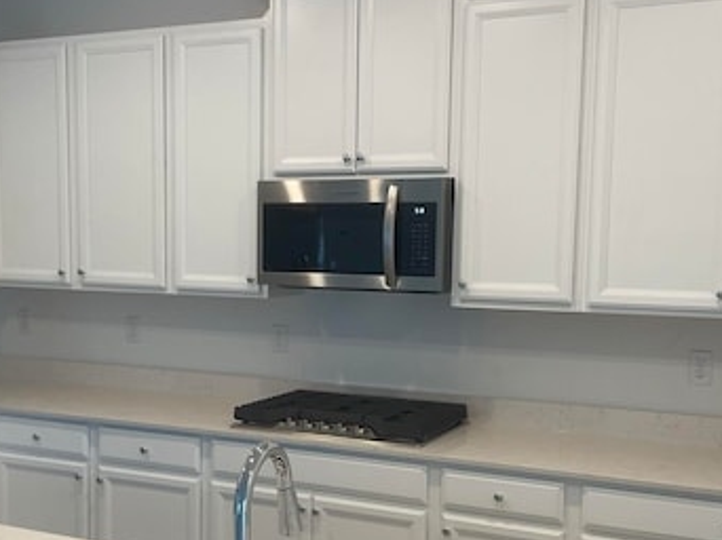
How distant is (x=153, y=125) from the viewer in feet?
12.8

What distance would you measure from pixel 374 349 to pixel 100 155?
4.43 feet

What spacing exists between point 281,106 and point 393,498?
145 centimetres

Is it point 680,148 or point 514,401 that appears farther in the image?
point 514,401

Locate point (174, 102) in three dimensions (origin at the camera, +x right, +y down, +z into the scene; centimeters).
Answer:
(-72, -64, 384)

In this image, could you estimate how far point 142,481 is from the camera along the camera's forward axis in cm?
363

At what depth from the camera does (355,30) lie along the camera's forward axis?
347cm

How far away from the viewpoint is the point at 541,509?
9.79 ft

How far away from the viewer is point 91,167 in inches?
159

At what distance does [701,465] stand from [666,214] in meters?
0.78

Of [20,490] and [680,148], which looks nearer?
[680,148]

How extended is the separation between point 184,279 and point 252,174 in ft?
1.67

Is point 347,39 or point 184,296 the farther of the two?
point 184,296

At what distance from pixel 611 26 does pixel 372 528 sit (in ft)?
5.75

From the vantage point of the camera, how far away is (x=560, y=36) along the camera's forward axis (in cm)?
321

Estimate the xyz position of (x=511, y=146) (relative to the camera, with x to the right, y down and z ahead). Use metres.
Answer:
(0.49, -0.40, 3.28)

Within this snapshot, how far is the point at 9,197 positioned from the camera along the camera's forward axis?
13.8ft

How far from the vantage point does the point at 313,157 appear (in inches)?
140

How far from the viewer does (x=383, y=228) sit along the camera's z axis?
337cm

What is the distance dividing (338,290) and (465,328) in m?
0.50

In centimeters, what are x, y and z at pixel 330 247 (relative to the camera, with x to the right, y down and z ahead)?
(-11, -8, 350)
